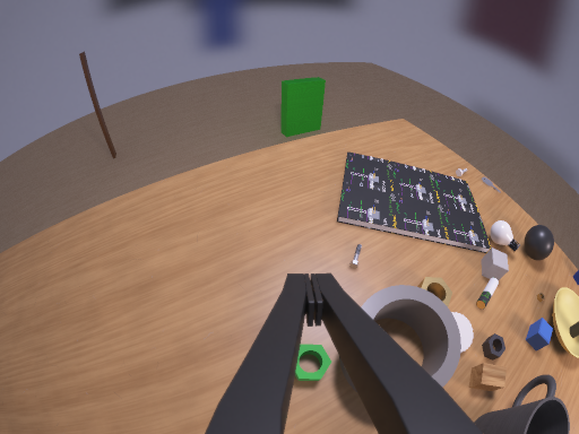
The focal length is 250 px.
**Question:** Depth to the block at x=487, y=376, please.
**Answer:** 160mm

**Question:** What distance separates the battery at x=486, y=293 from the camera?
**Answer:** 235mm

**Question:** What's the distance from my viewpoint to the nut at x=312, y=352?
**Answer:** 204mm

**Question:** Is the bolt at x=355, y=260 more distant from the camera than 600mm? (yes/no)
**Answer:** No

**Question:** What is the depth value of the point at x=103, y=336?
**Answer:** 202mm

